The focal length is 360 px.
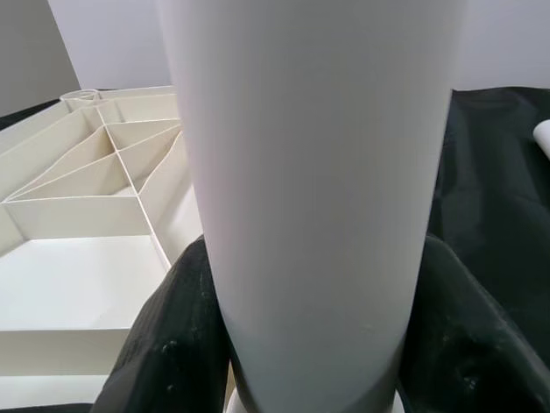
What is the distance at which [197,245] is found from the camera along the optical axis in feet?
0.24

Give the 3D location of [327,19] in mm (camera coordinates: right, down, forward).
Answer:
(6, -21, 40)

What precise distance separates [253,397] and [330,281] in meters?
0.03

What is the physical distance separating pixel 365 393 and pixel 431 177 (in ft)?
0.13

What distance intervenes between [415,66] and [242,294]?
0.134 ft

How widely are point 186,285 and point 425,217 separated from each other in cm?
4.2

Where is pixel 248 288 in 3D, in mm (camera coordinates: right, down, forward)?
(-4, 13, 55)

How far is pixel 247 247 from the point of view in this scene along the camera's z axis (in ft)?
0.17

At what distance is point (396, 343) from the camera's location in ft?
0.20

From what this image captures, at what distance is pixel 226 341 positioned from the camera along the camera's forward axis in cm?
6.6

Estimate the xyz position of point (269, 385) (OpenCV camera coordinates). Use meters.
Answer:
(-0.001, 0.032, 0.063)

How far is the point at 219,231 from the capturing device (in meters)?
0.05

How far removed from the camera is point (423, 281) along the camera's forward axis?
2.46 inches

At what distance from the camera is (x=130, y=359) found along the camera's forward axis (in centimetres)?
5.5

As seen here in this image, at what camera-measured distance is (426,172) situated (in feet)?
0.17

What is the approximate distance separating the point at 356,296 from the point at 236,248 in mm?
20

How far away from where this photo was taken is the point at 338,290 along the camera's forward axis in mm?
52

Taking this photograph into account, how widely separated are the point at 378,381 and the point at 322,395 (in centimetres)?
1.0
